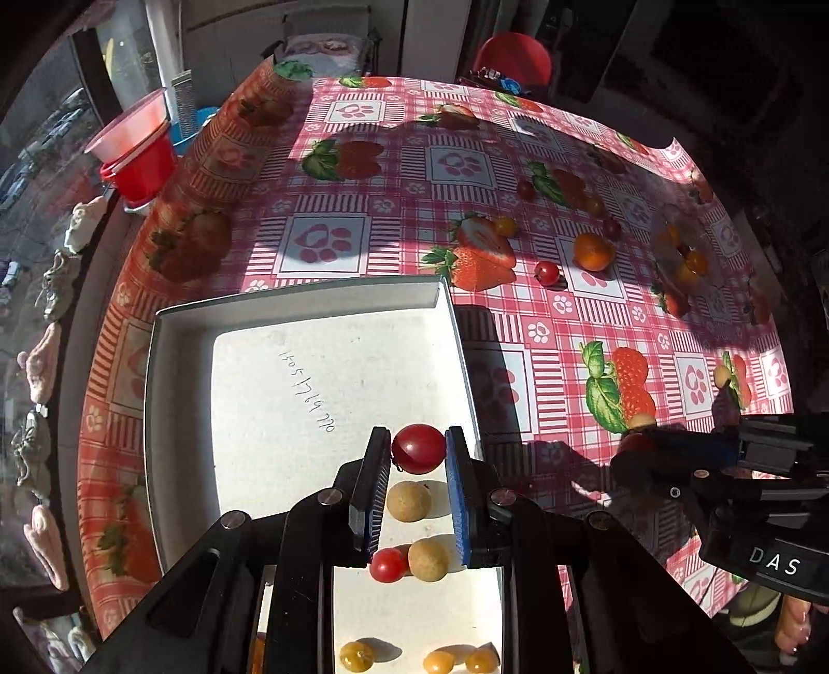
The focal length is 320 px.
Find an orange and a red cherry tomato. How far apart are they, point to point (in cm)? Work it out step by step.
Orange: at (594, 253), depth ~ 24.8 cm
Red cherry tomato: at (418, 445), depth ~ 11.2 cm
Gap in the image plane ~ 20.1 cm
Depth gap = 24.8 - 11.2 = 13.6 cm
Distance = sqrt(gap in the image plane**2 + depth gap**2) = sqrt(20.1**2 + 13.6**2) = 24.3 cm
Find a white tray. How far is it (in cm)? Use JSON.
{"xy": [243, 429], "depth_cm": 18.4}
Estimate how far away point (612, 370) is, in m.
0.238
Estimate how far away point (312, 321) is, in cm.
21.6
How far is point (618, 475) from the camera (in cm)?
12.2
